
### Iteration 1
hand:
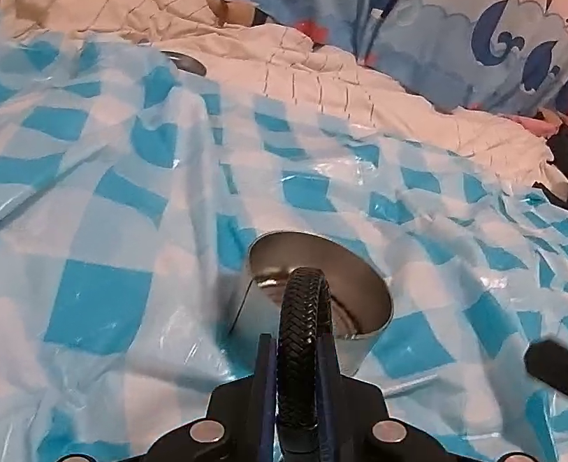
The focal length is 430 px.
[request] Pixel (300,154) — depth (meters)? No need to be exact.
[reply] Estimated at 0.54 m.
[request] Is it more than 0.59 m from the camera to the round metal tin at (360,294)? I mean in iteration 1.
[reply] No.

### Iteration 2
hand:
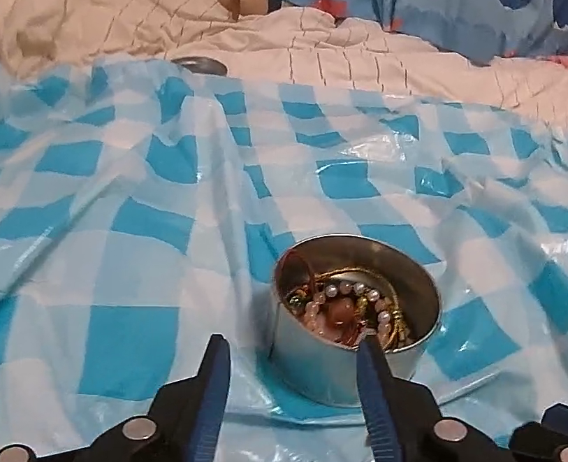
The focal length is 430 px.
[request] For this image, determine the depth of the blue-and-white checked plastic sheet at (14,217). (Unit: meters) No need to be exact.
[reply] Roughly 0.26 m from the viewpoint.
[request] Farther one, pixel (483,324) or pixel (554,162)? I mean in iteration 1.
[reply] Pixel (554,162) lies farther out.
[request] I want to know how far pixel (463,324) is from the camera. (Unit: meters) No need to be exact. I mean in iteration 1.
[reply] 0.33 m, roughly.
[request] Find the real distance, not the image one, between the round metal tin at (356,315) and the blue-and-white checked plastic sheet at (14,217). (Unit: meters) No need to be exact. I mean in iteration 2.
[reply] Around 0.24 m.
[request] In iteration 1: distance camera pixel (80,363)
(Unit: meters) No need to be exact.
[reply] About 0.21 m.
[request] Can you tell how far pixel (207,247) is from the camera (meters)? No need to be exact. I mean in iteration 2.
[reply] The camera is 0.31 m from pixel (207,247).
